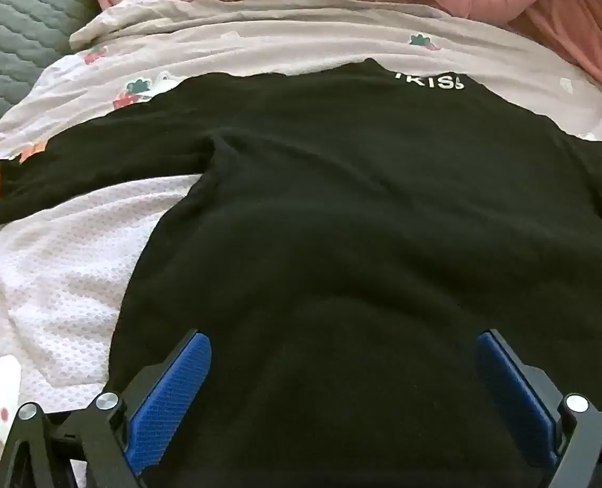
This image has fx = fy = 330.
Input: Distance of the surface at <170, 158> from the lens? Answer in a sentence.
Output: Judging by eye, the surface at <170, 158> is 0.246m from the camera.
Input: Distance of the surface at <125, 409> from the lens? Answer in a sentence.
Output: Judging by eye, the surface at <125, 409> is 0.070m from the camera.
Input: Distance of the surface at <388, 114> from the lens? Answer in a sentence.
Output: Judging by eye, the surface at <388, 114> is 0.286m from the camera.
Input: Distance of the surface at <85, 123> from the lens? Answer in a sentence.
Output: Judging by eye, the surface at <85, 123> is 0.292m from the camera.
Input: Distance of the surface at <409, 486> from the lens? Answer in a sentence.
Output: Judging by eye, the surface at <409, 486> is 0.106m from the camera.
